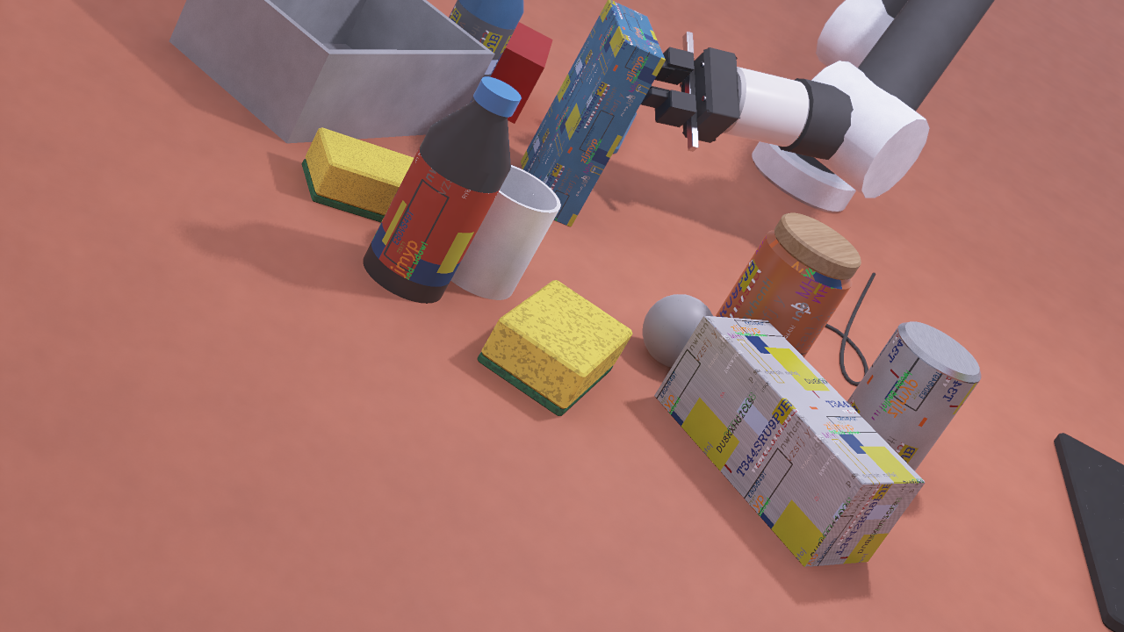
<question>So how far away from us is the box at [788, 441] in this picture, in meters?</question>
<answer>1.20</answer>
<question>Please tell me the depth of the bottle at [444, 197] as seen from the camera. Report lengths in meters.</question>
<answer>1.19</answer>
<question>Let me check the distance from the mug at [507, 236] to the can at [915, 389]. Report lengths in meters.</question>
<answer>0.33</answer>
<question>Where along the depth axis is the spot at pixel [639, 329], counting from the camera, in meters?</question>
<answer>1.37</answer>
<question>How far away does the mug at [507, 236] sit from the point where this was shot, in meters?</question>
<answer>1.26</answer>
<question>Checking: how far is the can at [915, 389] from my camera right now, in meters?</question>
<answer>1.31</answer>
